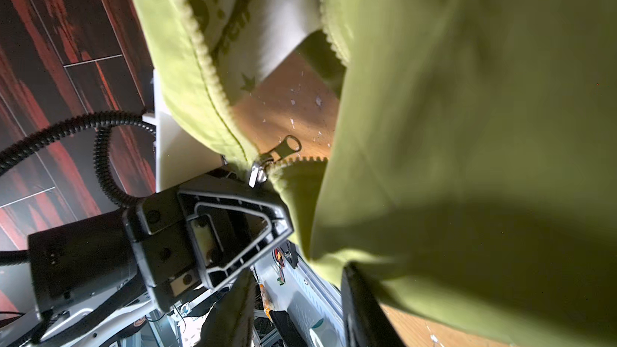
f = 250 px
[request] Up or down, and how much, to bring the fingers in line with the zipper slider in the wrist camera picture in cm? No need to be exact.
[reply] up: 1
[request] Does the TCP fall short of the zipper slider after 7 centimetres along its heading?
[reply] no
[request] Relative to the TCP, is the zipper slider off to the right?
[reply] no
